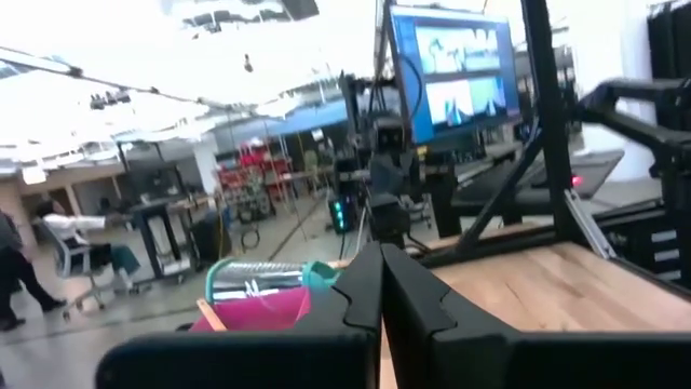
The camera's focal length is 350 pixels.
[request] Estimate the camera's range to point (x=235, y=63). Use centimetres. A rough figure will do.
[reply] 395
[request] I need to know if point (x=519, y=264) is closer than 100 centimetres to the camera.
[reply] Yep.
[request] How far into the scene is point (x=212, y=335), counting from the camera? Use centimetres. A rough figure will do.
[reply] 4
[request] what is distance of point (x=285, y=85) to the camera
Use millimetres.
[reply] 4024
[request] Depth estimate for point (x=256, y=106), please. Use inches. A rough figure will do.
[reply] 159
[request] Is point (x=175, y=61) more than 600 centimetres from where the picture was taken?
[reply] Nope.
